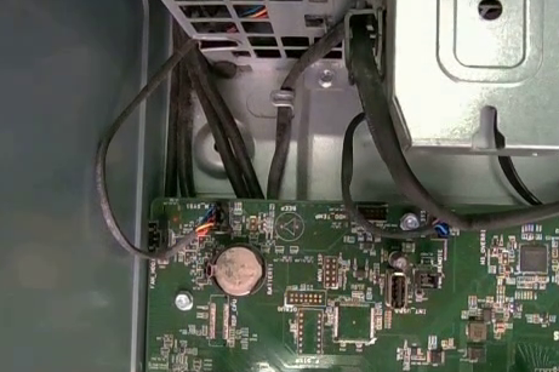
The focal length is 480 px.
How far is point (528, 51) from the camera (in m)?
0.120
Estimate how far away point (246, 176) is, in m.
0.215
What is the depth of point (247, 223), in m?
0.204
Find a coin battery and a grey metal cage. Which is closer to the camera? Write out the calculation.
Coin battery: at (237, 268), depth ≈ 19.7 cm
Grey metal cage: at (482, 29), depth ≈ 12.1 cm
Compare the depths: 12.1 < 19.7
Answer: grey metal cage
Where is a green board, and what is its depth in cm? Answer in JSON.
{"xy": [336, 320], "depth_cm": 20.1}
